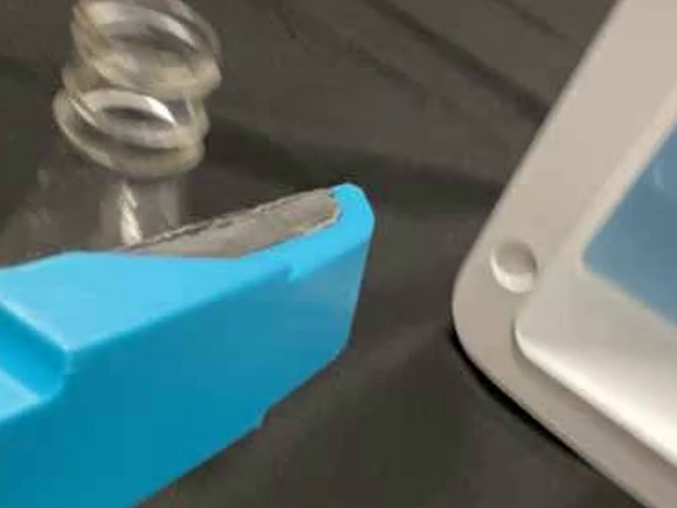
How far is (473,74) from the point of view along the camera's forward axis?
0.526 meters

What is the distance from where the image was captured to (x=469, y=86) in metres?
0.512

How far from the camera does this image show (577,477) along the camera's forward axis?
298mm

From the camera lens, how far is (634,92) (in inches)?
9.78

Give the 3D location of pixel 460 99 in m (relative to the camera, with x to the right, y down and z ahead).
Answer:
(0.076, -0.096, 0.492)

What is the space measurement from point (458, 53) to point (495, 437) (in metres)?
0.319

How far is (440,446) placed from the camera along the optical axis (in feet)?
0.944

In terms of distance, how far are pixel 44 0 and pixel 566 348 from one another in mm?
318

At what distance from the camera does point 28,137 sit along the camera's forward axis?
13.04 inches

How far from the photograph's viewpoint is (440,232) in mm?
383

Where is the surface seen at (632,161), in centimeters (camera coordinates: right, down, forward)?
(9.5, -3.0, 25.8)

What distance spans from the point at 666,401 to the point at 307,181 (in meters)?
0.180

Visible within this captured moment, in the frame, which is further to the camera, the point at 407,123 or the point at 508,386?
the point at 407,123

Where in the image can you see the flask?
(135, 95)

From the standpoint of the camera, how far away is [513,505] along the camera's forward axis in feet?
0.915
